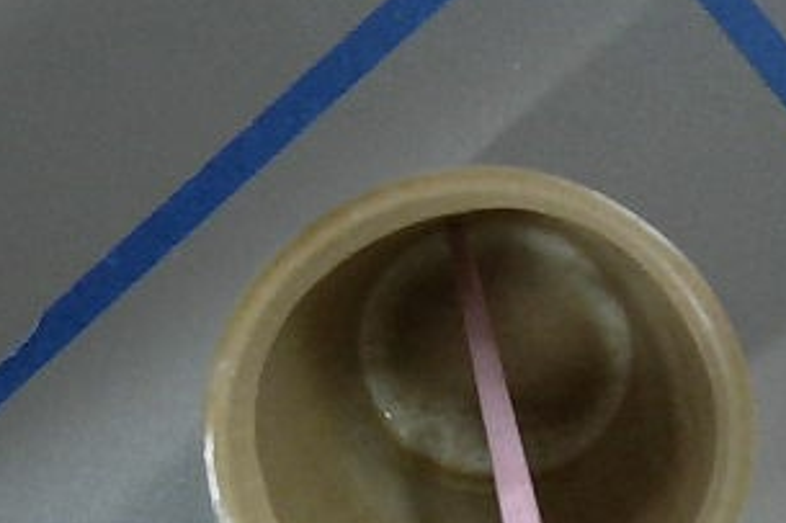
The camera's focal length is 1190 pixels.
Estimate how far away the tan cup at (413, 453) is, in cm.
17.4
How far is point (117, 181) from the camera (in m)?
0.296
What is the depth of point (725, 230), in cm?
29.5
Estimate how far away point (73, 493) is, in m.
0.309
